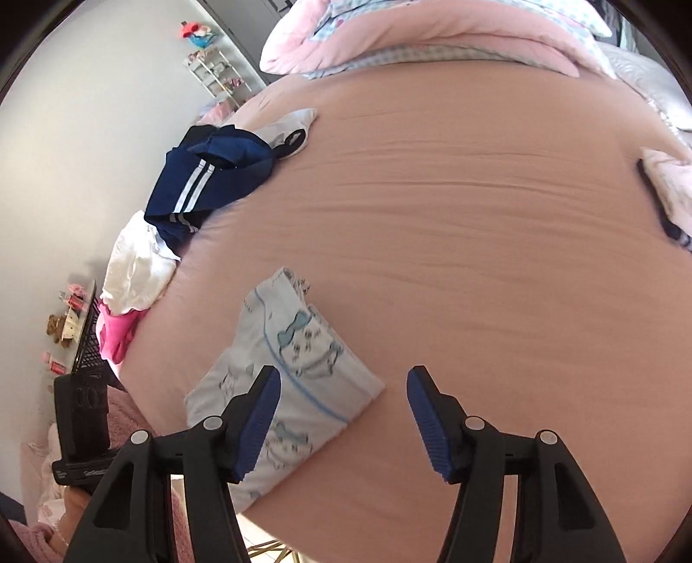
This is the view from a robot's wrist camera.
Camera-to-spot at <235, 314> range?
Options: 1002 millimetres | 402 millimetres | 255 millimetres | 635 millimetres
255 millimetres
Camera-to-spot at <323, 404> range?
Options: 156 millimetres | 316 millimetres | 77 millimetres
156 millimetres
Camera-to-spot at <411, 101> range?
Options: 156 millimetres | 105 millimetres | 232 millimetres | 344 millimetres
344 millimetres
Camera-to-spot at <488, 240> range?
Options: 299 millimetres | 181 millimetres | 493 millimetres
181 millimetres
